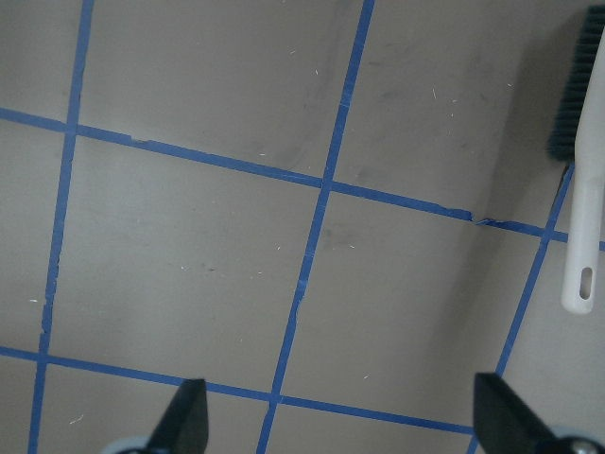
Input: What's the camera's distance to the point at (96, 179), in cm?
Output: Around 41.8 centimetres.
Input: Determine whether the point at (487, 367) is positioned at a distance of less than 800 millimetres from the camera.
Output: yes
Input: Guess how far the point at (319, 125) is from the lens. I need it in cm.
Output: 41.8 centimetres or so.
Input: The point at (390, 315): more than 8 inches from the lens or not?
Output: yes
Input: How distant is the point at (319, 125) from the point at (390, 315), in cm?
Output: I'd say 21.1 centimetres.
